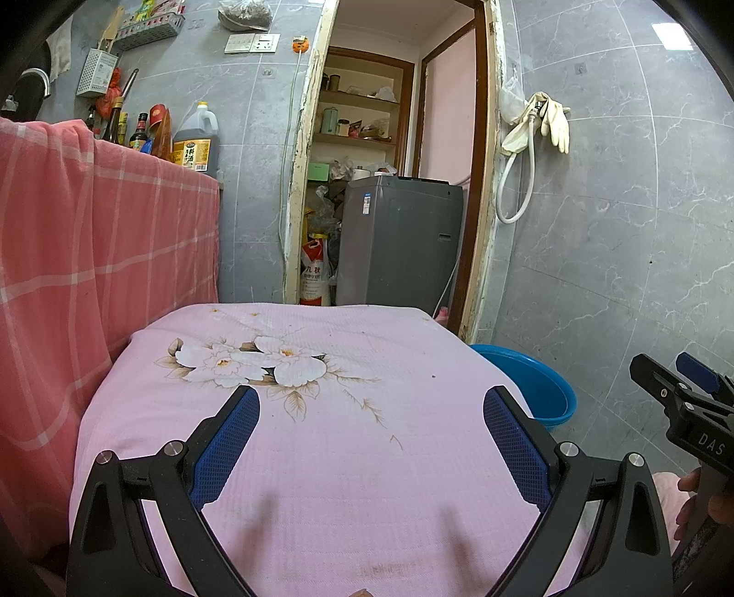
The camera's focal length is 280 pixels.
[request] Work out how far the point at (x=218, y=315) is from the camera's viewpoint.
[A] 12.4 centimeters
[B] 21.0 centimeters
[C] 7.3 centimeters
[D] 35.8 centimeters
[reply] D
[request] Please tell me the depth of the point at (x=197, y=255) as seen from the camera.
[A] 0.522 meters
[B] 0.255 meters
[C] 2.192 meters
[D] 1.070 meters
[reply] A
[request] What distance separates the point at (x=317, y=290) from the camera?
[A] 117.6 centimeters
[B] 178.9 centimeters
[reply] B
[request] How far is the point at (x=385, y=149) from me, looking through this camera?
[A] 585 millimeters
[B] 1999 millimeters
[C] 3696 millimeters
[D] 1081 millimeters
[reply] B
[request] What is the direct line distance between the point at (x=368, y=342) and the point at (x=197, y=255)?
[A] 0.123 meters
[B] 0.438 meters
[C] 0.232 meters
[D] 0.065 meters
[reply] B
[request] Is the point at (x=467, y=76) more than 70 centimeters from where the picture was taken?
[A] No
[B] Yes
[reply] B
